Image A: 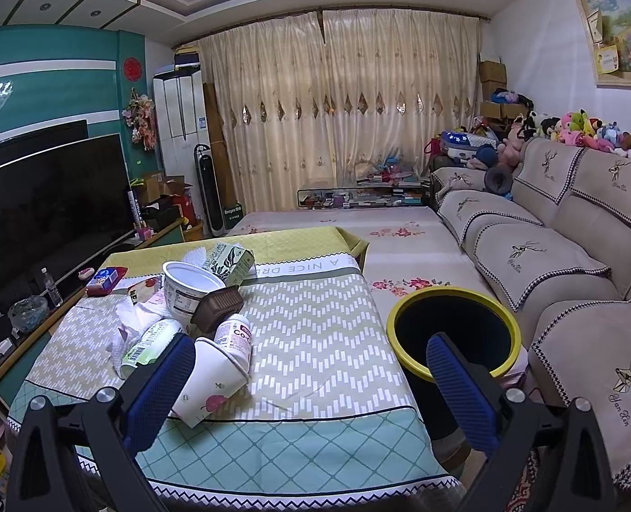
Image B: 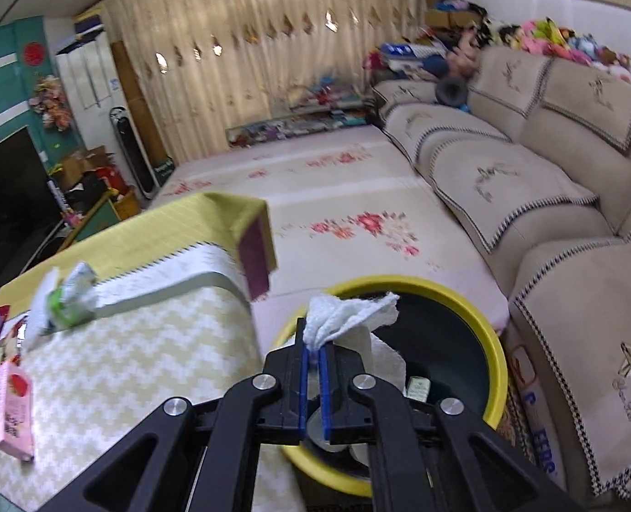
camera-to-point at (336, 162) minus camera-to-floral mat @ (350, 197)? 1.1ft.
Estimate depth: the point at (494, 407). 0.6ft.
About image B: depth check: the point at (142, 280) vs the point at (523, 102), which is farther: The point at (523, 102).
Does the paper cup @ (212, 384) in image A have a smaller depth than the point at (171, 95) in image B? Yep.
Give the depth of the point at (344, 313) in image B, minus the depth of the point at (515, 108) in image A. -5.2ft.
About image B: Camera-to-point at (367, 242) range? 3.6ft.
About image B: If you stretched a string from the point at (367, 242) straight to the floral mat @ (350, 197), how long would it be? 1.2ft.
